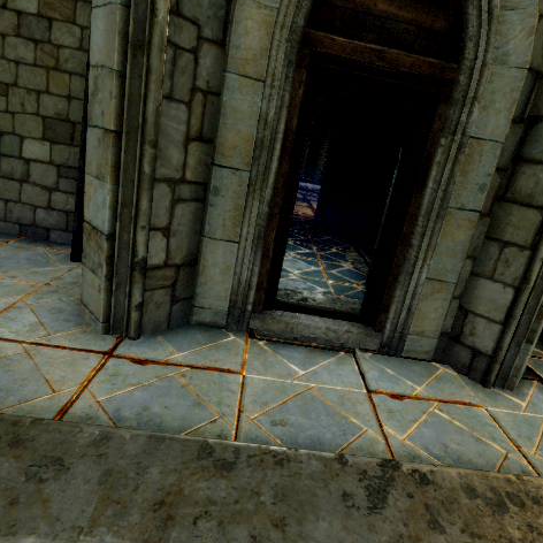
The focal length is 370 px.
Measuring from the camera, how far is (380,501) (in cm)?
206

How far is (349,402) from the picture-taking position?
303cm

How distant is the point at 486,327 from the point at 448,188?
1.46 m

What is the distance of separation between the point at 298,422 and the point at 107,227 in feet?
6.95

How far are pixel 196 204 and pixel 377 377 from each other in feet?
7.61

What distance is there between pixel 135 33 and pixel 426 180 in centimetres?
266

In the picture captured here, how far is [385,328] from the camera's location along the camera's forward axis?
3.81 metres

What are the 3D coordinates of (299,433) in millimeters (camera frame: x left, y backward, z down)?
(-206, -2618, 1129)

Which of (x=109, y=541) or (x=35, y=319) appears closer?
(x=109, y=541)

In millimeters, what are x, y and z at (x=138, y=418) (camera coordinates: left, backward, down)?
(872, -2542, 968)

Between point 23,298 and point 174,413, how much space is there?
2185mm

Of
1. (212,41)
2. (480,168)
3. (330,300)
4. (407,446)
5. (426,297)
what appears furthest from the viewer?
(330,300)

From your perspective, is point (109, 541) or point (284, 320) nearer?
point (109, 541)

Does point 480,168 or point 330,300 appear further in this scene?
point 330,300

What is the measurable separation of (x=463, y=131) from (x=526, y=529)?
292cm

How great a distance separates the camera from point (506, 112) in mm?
3097

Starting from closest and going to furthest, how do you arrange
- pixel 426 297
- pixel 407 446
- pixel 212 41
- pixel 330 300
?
pixel 407 446
pixel 212 41
pixel 426 297
pixel 330 300

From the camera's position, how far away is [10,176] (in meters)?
5.19

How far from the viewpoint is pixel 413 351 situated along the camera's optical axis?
12.7 feet

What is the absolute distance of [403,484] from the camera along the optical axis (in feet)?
7.16

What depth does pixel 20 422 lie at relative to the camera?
7.19 feet

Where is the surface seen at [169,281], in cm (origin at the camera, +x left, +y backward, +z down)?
(92, -344, 8)

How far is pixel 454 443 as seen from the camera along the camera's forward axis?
2.79 metres
